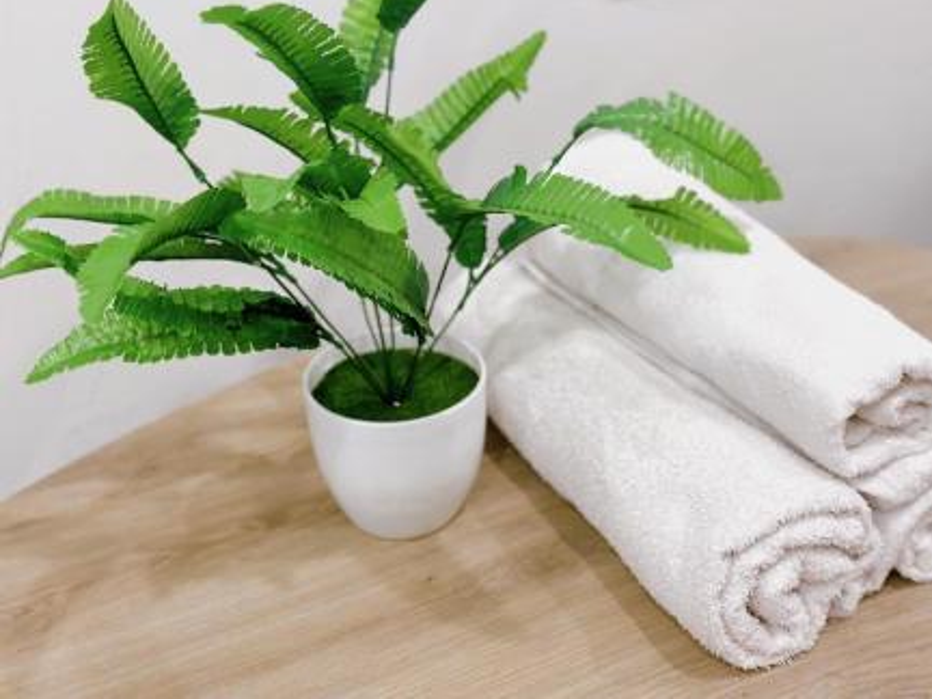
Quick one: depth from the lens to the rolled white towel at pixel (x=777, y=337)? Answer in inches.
37.2 inches

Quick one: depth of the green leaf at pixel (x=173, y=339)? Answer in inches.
36.1 inches

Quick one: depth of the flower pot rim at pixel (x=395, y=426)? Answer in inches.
36.7 inches

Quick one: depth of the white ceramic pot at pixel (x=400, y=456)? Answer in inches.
37.2 inches

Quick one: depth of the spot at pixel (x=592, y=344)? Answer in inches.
40.5 inches

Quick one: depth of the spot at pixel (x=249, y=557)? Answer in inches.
38.7 inches

